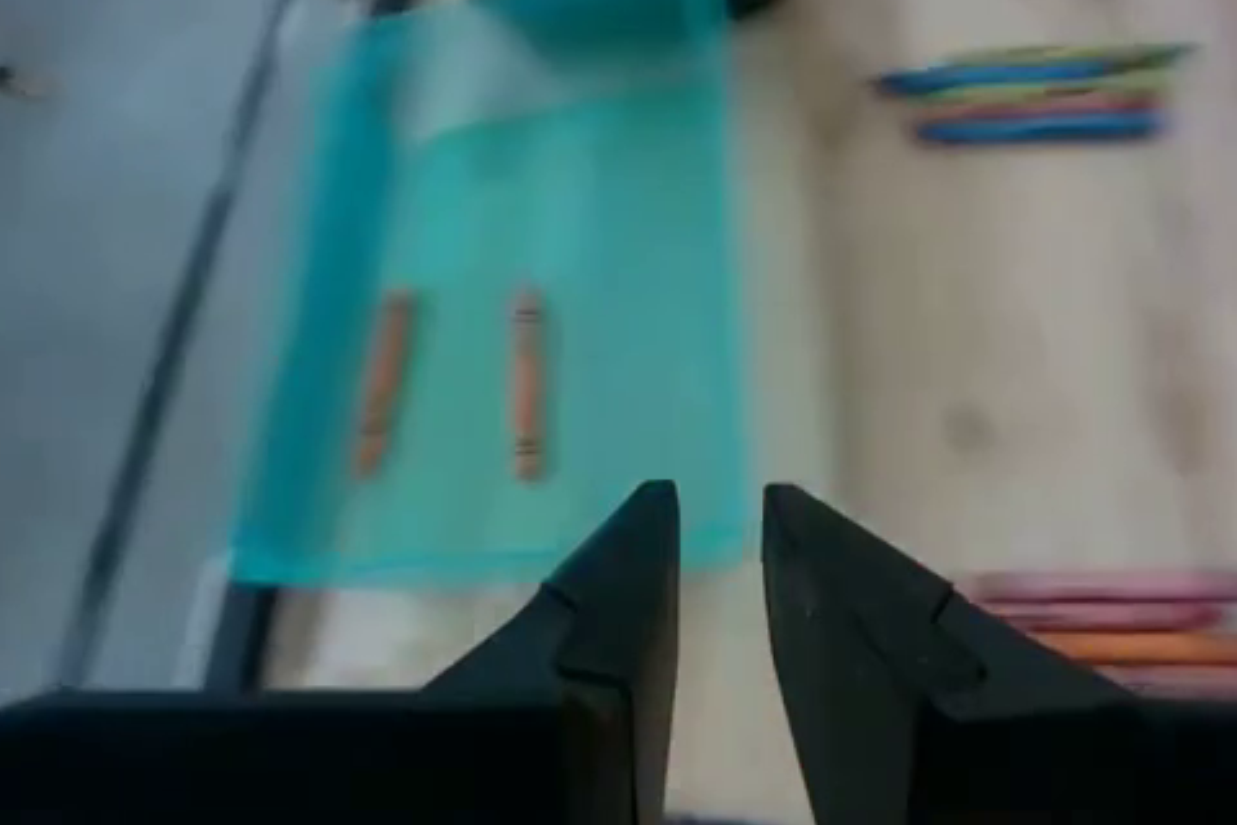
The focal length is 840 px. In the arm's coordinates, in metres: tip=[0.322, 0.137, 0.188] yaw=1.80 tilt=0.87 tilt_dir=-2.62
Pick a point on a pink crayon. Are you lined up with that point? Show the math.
Pink crayon: at (1209, 586)
Going straight down, the gripper lands at: (872, 687)
Offset right in the image ≈ 0.105 m
Offset up in the image ≈ 0.026 m
Image right, in the arm's axes = (cos(yaw), sin(yaw)) = (cos(1.80), sin(1.80)) = (-0.227, 0.974)
Image up, in the arm's axes = (-sin(yaw), cos(yaw)) = (-0.974, -0.227)
Move = offset right * image right + offset up * image up = 0.105 * (-0.227, 0.974) + 0.026 * (-0.974, -0.227) = (-0.049, 0.096) m
Target = tip + move = (0.322, 0.137) + (-0.049, 0.096) = (0.273, 0.233) m
Length of the move = sqrt((-0.049)^2 + 0.096^2) = 0.108 m
Lined up (within 0.02 m)? 0.108 >= 0.02, so no
